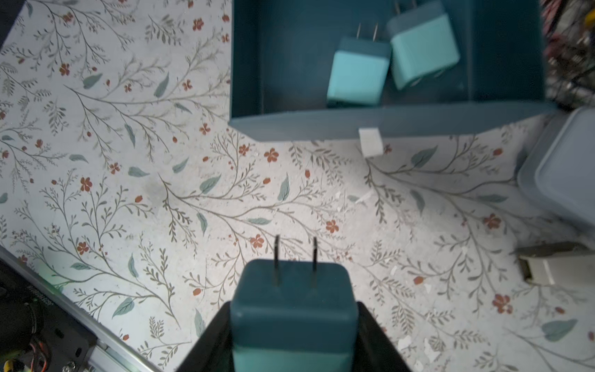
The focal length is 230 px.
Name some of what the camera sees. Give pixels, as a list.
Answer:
- open drawer (388,122)

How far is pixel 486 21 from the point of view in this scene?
0.570 feet

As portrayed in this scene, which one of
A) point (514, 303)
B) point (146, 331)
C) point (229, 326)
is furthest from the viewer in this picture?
point (146, 331)

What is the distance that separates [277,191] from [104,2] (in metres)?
0.364

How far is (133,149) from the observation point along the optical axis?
307 mm

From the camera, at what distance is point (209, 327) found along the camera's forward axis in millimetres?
79

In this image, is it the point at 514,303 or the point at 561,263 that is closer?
the point at 561,263

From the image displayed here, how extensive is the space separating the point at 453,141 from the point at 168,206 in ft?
1.115

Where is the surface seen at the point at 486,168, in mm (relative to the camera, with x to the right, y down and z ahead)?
(198, -18, 245)

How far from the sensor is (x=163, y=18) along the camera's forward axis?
316 mm

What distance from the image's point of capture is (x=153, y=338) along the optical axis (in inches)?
11.11

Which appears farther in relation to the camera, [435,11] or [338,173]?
[338,173]

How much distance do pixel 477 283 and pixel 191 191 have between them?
1.084ft

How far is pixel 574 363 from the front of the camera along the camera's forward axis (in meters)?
0.222

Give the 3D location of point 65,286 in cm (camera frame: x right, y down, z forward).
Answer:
(-30.0, 12.1, 30.5)

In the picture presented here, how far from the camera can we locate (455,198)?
248mm

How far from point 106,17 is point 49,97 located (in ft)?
0.442

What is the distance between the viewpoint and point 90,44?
33.0cm
